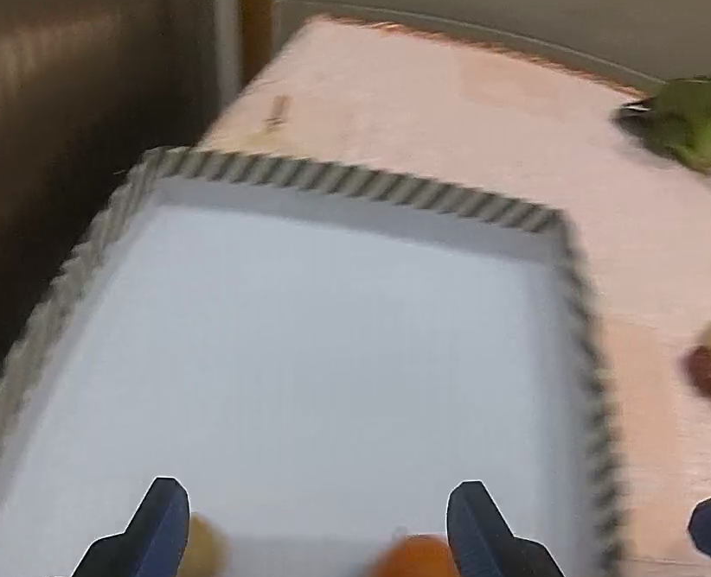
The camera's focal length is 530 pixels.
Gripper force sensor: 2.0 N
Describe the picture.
A gripper's dark fingers reach over a white tray with a striped rim, holding an orange object and a yellowish one near the bottom edge, on a pale pinkish table with a green item at the right.
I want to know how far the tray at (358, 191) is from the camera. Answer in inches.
About 10.9 inches.
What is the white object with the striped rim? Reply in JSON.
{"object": "tray"}
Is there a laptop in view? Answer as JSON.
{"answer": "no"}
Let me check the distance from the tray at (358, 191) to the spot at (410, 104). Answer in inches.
Estimated: 7.3 inches.
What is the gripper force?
The gripper force is 2.0 N.
